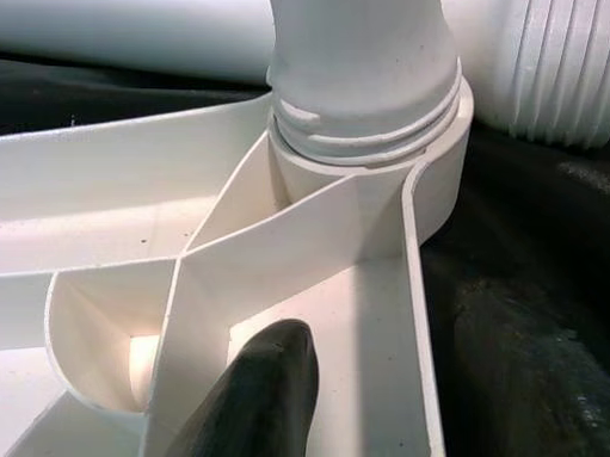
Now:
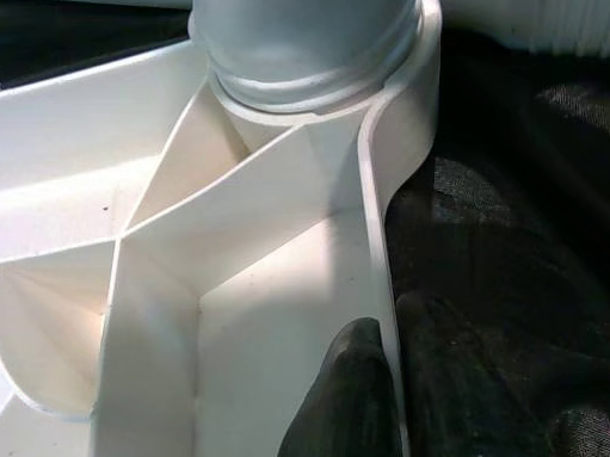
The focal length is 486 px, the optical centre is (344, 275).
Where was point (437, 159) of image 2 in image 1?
[454, 222]
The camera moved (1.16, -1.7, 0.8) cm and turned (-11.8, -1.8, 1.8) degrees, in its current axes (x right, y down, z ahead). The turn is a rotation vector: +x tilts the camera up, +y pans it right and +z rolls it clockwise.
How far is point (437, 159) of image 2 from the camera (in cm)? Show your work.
Match in image 1: (454, 222)
Lens distortion: small
With the camera's turn undone = (454, 222) rotated by (11.8, 1.8, -1.8) degrees = (472, 112)
Parallax in y = 112 − 159 = -47 px
Pixels from centre = 112 − 275 = -163 px
Depth = (focal length × move down − pixels from centre × move ahead) ÷ parallax = (486 × (-1.7) − (-163) × 0.8) ÷ (-47) = (-826.2 − (-130.4)) ÷ (-47) = -695.8 ÷ (-47) = 14.8 cm
